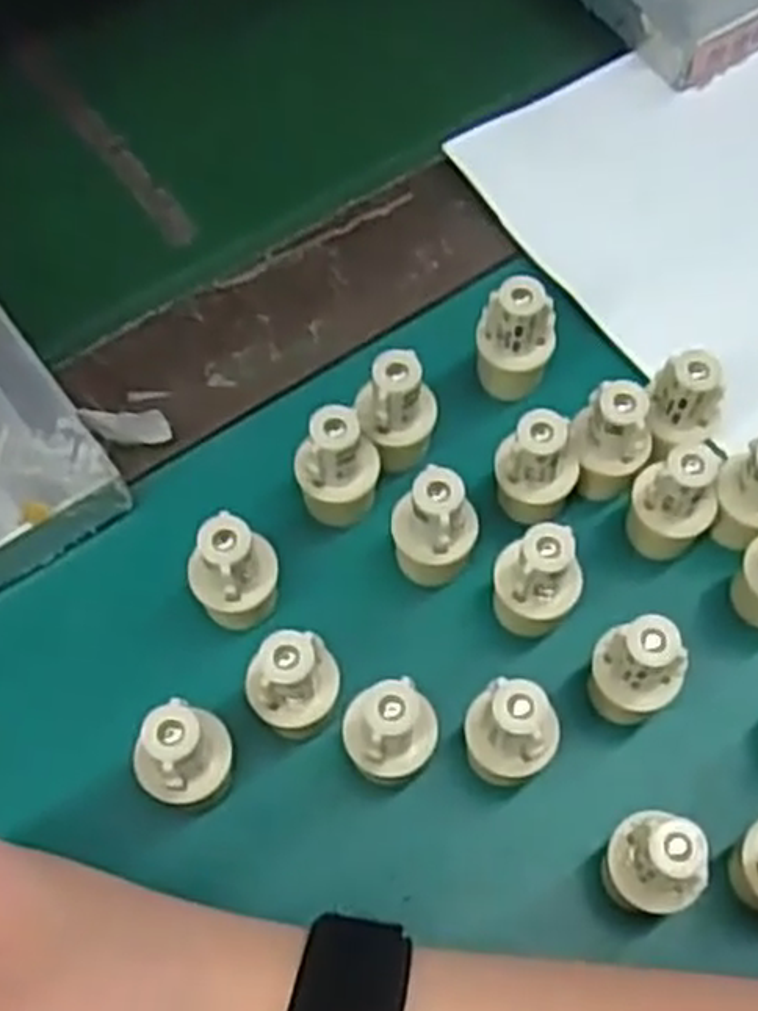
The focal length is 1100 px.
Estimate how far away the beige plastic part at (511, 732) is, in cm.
28.2
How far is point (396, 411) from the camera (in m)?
0.311
